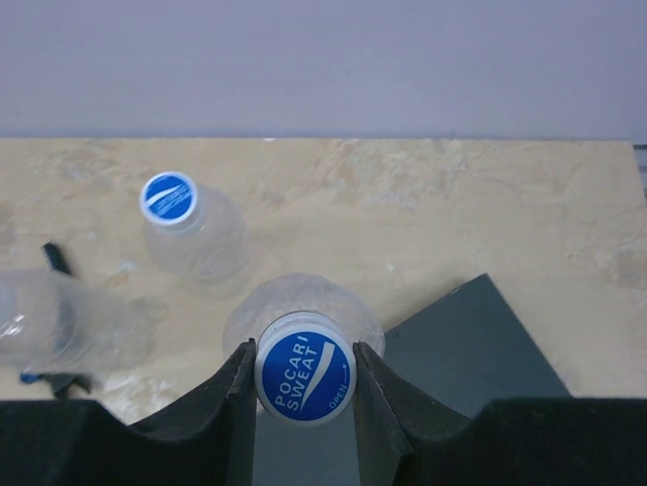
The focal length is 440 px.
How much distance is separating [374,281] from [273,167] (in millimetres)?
159

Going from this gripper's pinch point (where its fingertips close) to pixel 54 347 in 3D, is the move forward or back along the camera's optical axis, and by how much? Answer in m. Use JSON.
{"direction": "forward", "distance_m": 0.108}

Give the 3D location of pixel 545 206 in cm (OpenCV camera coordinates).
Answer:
(23.5, -3.9, 47.1)

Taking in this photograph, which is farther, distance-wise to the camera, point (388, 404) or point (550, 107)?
point (550, 107)

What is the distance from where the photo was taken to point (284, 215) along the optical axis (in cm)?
44.8

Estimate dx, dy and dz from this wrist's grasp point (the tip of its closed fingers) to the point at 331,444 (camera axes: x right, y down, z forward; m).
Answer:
(0.012, 0.123, 0.202)

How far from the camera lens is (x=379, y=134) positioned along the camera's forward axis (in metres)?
0.478

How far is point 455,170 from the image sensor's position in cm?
47.6

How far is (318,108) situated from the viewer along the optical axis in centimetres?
43.4

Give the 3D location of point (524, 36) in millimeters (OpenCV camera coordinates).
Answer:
(159, -163, 350)

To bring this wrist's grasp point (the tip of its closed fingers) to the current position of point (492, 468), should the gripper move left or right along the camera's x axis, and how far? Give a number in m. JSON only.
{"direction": "right", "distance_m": 0.023}

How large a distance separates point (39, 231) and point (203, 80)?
0.222 metres

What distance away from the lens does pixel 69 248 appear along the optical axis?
42.2cm

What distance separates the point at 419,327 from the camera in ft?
1.242

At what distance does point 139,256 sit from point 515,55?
0.385 m

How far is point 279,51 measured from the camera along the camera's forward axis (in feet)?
1.177

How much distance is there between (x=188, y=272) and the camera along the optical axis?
0.953ft

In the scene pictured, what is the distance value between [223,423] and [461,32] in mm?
354

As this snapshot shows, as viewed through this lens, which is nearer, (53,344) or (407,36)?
(53,344)

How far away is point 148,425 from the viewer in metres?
0.074

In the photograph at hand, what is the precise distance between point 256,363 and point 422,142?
0.410 metres

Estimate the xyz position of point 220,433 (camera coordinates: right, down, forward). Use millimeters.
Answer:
(-18, 34, 77)

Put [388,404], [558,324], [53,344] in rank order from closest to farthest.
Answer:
[388,404], [53,344], [558,324]

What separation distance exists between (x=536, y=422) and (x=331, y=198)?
1.390ft

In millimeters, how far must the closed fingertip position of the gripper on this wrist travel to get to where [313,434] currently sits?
234

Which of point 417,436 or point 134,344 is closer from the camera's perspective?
point 417,436

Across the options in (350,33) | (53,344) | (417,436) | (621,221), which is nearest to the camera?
(417,436)
